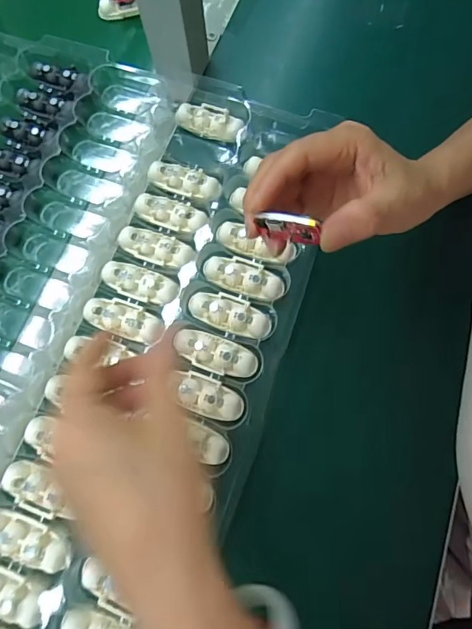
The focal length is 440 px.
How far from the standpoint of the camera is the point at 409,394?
12.39 inches

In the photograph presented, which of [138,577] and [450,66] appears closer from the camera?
[138,577]

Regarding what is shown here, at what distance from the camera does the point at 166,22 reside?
322 mm

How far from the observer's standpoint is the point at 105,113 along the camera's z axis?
0.381 meters

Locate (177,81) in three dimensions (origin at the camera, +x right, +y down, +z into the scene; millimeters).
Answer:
(-53, -213, 368)

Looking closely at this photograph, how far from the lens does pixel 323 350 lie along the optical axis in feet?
1.067

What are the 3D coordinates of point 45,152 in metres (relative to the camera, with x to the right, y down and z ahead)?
(-0.167, -0.144, 0.367)

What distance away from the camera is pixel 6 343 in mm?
353

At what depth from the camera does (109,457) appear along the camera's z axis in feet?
0.648

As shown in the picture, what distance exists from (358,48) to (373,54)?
0.062 feet

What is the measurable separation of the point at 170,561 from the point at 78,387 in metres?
0.088

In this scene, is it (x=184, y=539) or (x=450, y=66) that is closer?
(x=184, y=539)

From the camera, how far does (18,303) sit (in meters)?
0.349

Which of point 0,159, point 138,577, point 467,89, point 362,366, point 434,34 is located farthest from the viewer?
point 467,89

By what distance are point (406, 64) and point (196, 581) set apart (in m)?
0.491

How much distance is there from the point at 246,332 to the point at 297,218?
139 mm

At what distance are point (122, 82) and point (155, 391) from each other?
0.293 m

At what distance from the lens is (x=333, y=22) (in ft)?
1.350

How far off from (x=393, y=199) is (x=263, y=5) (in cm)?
32.8

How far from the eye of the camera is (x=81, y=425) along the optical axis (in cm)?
20.5

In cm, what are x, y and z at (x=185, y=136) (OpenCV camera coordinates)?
(-4.6, -16.4, 37.5)

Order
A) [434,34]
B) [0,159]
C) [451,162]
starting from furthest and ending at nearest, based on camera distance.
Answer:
[434,34] > [0,159] > [451,162]

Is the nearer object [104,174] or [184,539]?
[184,539]
